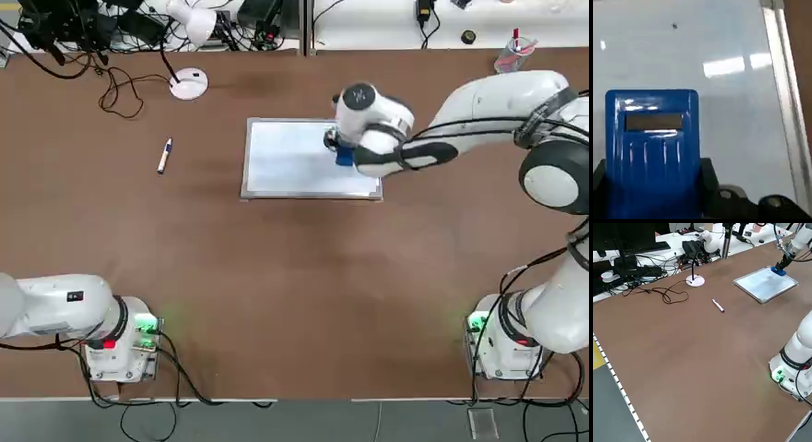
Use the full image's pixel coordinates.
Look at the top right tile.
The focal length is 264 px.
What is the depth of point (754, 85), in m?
0.20
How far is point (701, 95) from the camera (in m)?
0.20
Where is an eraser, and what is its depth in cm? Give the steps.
Location: (651, 162)
Edge pixels: (605, 163), (700, 163)
Size in the image = 700 - 605 = 95 px
True size ~ 4.6 cm
Depth = focal length * true size / size in the image = 264 * 4.6 / 95 = 12.8 cm
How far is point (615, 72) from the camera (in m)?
0.21
